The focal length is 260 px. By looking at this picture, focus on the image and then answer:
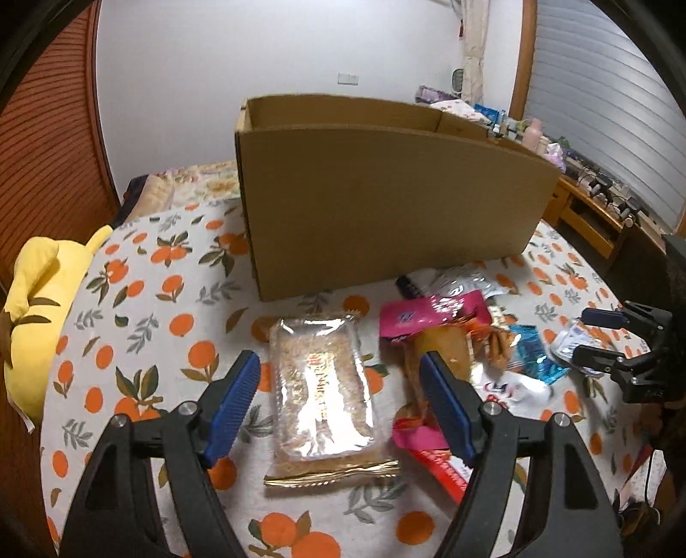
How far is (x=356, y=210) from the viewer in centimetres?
15.7

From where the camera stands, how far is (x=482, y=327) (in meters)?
0.151

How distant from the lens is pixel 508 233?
9.09 inches

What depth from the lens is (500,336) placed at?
14.6 cm

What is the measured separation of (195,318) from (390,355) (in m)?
0.142

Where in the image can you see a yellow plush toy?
[41,309]

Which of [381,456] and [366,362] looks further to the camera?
[366,362]

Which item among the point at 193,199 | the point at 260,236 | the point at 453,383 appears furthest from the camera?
the point at 193,199

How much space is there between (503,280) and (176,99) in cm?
208.4

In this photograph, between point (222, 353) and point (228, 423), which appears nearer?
point (228, 423)

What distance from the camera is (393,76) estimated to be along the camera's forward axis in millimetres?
1617

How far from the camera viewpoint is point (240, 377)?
3.55 inches

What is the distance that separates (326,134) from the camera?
115 mm

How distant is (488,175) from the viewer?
0.538 ft

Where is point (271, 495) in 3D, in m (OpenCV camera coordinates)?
(-0.035, 0.107, 0.099)

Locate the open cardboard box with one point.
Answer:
[386,193]

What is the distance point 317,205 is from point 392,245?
0.228 feet

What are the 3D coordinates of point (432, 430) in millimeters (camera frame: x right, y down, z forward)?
(50, 79, 122)

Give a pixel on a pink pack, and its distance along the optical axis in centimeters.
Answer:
(422,318), 18.0 centimeters

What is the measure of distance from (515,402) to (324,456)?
117mm
